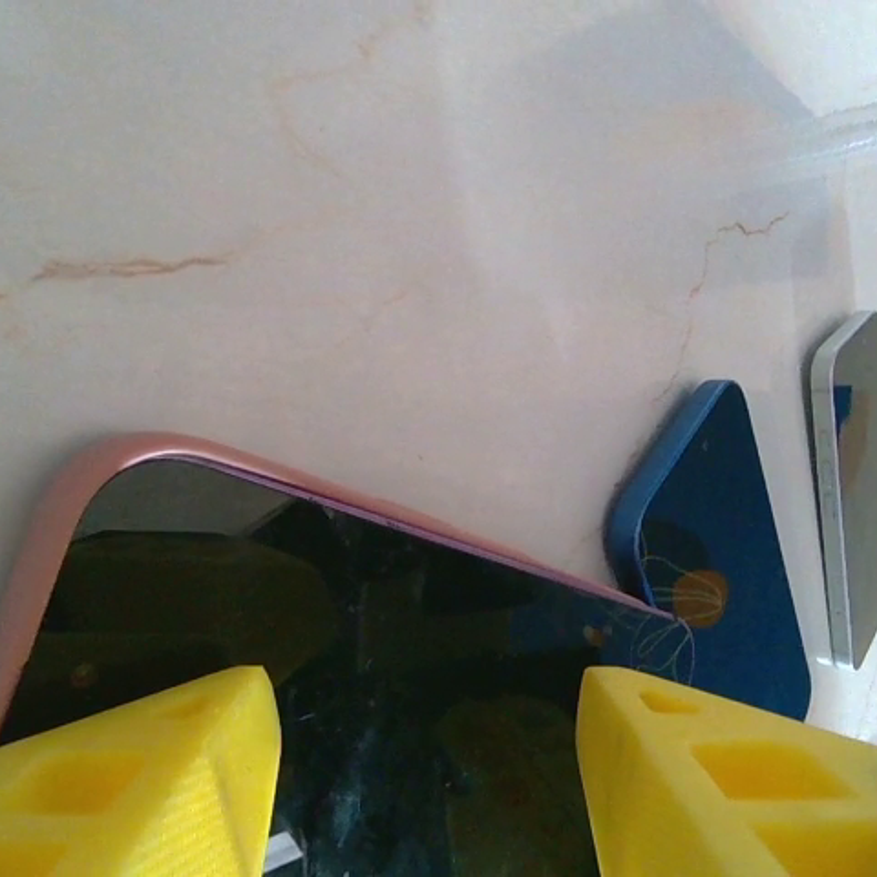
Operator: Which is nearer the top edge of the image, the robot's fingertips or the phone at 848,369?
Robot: The phone at 848,369.
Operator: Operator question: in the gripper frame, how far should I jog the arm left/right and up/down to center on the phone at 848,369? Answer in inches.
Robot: Right: 6.7 inches, then down: 1.0 inches.
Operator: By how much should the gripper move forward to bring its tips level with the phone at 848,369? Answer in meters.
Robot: 0.195 meters.
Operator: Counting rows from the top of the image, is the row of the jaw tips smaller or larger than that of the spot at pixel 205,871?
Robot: Smaller.
